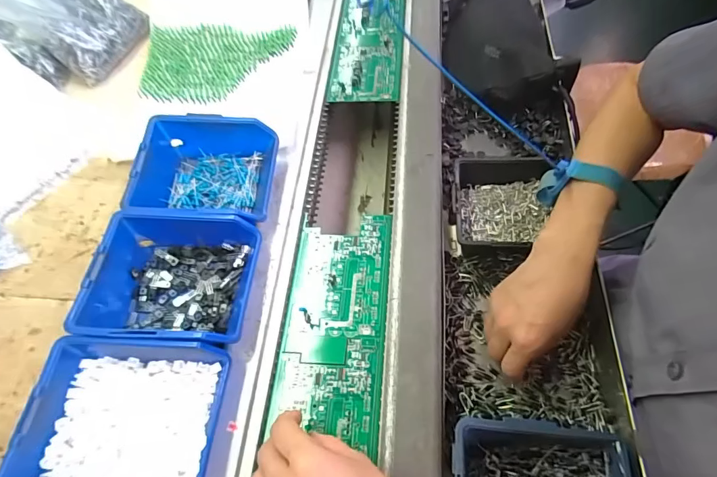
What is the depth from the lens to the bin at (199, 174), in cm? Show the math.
Edges: (131, 169), (274, 167)
Physical size across the line of sight ≈ 15.2 cm
Size in pixels = √((274 − 131)² + (169 − 167)²) = 143 px
Focal length ≈ 410 px
Depth = focal length × physical size ÷ size in pixels = 410 × 15.2 ÷ 143 = 43.6 cm
